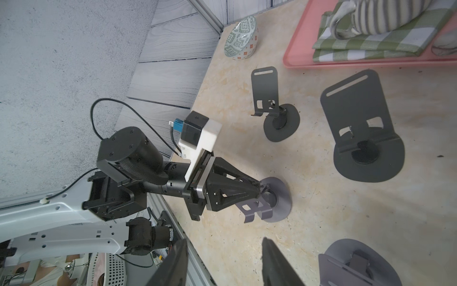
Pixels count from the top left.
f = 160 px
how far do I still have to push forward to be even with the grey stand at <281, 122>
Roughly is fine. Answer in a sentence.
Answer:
Along where the gripper points, the separation between its tips and the grey stand at <281, 122> is 11 inches.
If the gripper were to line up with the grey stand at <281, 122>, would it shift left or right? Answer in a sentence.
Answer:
For alignment with the grey stand at <281, 122>, the direction of travel is right.
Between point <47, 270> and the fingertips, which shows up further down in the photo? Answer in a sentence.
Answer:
In the photo, point <47, 270> appears further down.
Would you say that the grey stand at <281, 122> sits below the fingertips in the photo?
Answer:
No.
